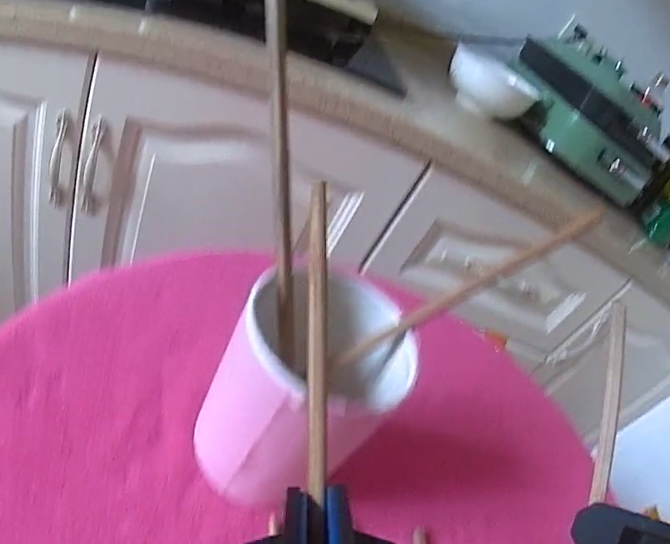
point 16,434 compared to point 181,202, nearer ... point 16,434
nearer of point 263,158 and point 485,509 ... point 485,509
front-most of point 405,372, point 441,491 ... point 405,372
